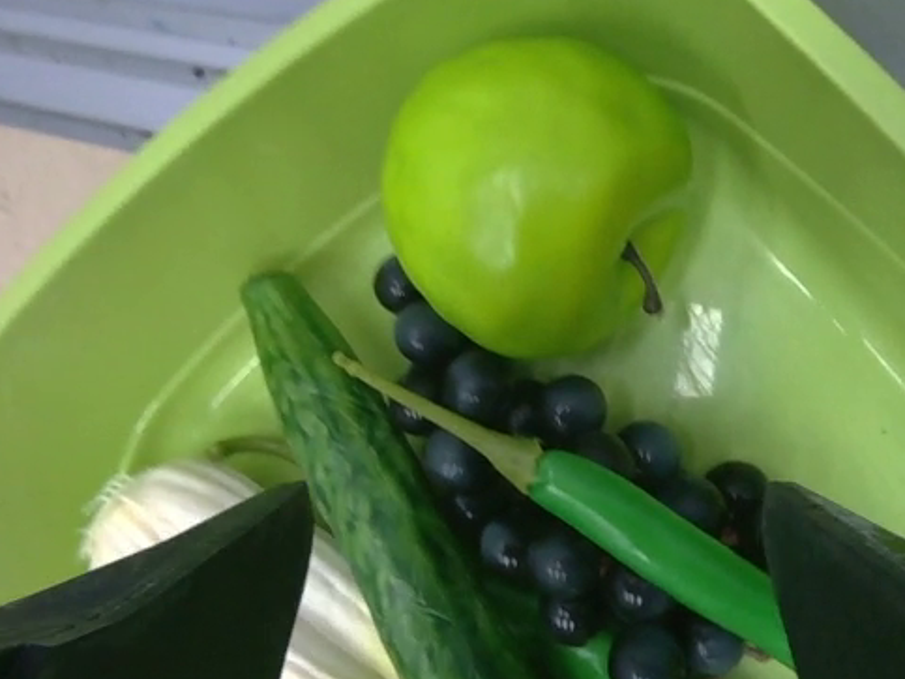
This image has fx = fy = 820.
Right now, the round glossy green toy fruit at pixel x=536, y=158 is 7.5 cm from the gripper tips.
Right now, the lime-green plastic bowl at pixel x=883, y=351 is 11.9 cm from the gripper tips.
